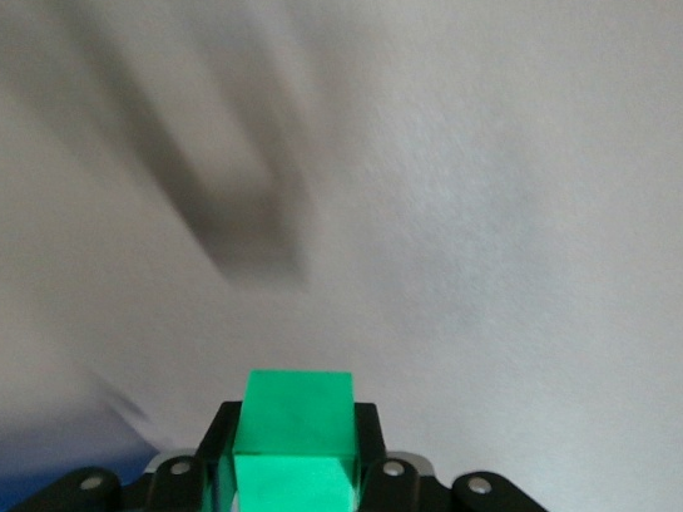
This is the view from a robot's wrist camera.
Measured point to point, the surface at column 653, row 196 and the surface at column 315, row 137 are 104 mm apart.
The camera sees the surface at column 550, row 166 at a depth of 146 mm.
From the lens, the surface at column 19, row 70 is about 134 mm away.
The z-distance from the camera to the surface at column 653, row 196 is 149 mm.
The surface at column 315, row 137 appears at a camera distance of 144 mm.
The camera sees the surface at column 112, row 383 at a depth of 204 mm.
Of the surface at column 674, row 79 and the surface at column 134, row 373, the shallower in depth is the surface at column 674, row 79.
